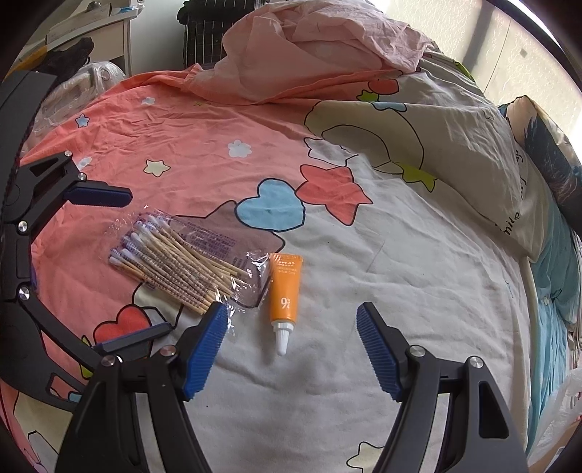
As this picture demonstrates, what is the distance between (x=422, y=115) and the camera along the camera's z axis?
218mm

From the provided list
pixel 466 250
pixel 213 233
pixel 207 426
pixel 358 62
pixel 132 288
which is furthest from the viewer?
pixel 358 62

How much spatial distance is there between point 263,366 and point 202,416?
0.167ft

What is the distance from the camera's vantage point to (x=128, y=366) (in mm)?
63

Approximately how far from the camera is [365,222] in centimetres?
19.6

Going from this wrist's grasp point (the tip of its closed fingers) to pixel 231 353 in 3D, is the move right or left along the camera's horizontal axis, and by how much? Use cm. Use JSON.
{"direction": "left", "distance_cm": 3.7}

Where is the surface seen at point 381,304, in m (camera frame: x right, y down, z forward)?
(0.067, 0.042, 0.154)

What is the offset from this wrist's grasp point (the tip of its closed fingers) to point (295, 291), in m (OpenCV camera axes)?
(0.001, -0.009, 0.013)

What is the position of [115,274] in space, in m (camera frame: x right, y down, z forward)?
(-0.134, 0.019, 0.130)

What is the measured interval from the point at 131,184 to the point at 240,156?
0.403 feet

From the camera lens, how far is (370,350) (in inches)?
3.72

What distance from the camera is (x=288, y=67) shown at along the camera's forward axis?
0.255 metres

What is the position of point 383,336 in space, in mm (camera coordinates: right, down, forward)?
(39, 37, 84)

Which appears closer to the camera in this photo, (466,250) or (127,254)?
(127,254)

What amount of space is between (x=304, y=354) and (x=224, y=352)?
1.92 inches

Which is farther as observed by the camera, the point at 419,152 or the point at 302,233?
the point at 419,152

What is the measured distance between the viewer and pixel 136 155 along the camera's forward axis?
0.673 feet

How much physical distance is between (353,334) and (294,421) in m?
0.070

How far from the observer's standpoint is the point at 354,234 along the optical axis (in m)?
0.187

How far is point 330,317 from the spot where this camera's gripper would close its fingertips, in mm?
30

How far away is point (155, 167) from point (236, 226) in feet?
0.421

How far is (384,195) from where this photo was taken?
22.2cm

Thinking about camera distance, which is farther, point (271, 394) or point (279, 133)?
point (279, 133)

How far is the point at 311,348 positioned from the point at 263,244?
0.269ft

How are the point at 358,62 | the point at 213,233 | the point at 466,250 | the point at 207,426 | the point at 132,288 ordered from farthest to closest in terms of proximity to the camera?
the point at 358,62 → the point at 466,250 → the point at 213,233 → the point at 132,288 → the point at 207,426

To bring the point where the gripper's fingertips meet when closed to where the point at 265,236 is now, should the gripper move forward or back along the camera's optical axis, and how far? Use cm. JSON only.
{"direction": "forward", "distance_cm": 4.2}

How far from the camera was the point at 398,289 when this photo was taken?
163 mm
